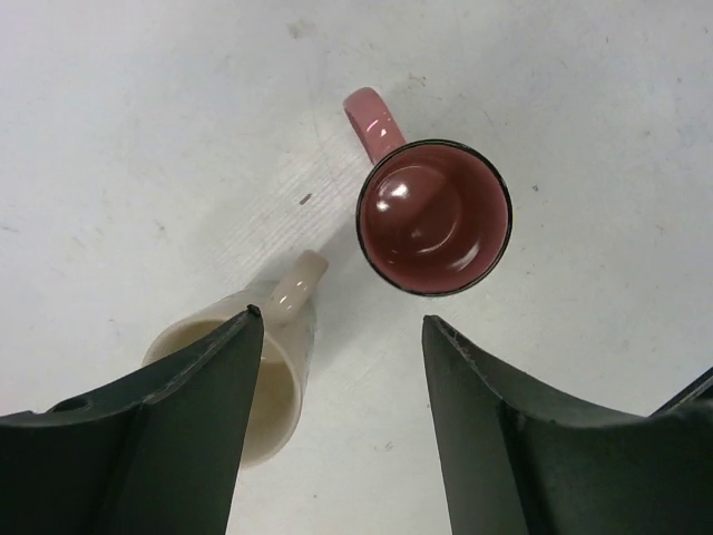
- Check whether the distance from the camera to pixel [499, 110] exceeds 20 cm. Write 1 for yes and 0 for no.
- 1
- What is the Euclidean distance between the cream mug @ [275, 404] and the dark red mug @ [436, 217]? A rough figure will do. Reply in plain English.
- roughly 18 cm
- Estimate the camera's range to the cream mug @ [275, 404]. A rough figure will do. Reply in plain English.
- Approximately 27 cm.
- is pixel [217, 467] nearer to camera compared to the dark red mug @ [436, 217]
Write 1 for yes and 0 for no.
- 1
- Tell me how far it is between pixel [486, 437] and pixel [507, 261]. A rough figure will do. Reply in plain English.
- That's roughly 30 cm.
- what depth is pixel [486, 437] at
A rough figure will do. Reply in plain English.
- 8 cm from the camera.
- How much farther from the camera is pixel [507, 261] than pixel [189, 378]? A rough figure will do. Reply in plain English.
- My estimate is 27 cm.
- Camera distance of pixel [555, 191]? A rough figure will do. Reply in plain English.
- Maybe 35 cm.
